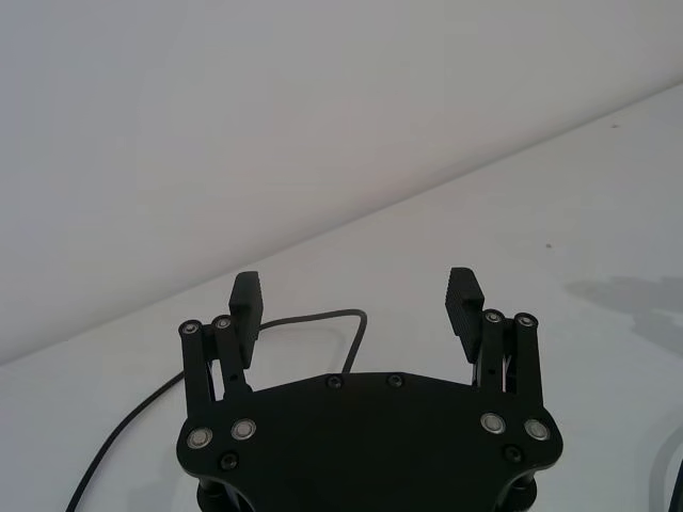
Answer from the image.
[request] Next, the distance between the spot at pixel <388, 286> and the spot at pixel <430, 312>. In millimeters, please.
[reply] 55 mm
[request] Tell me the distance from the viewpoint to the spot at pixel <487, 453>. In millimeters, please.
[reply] 94 mm
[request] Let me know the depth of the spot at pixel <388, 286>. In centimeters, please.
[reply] 41.2 cm
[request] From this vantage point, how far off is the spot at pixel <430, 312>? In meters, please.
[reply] 0.372 m
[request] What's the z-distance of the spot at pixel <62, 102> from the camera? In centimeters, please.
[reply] 33.5 cm
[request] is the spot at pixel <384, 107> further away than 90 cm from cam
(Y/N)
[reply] N
